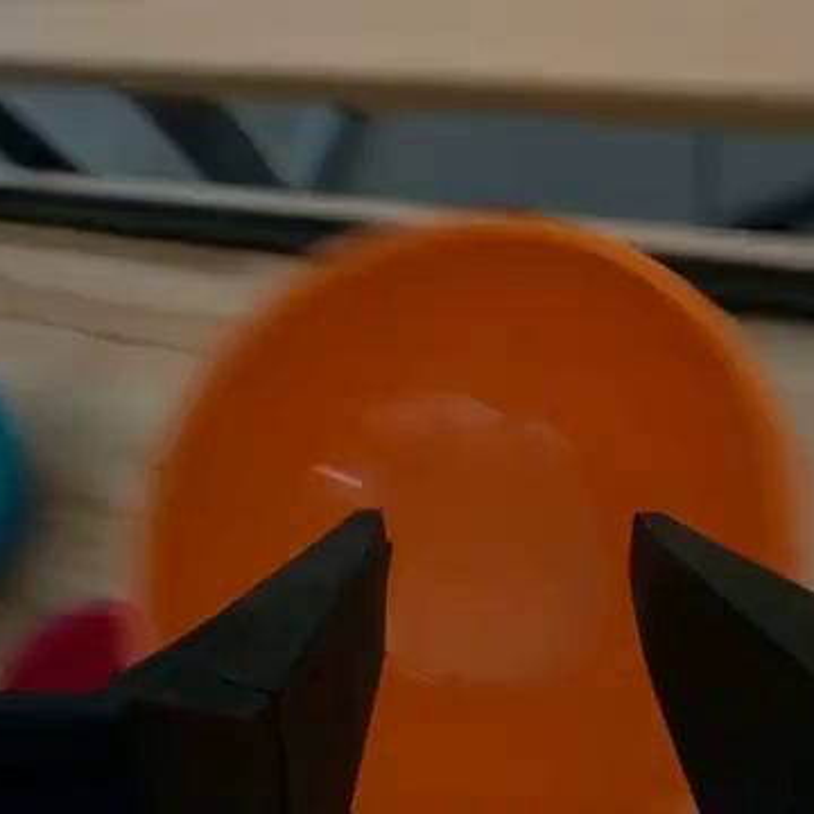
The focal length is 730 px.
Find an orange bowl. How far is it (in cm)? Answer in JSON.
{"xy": [469, 453], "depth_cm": 31.6}
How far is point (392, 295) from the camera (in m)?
0.287
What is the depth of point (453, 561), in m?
0.310
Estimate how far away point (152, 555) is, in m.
0.271
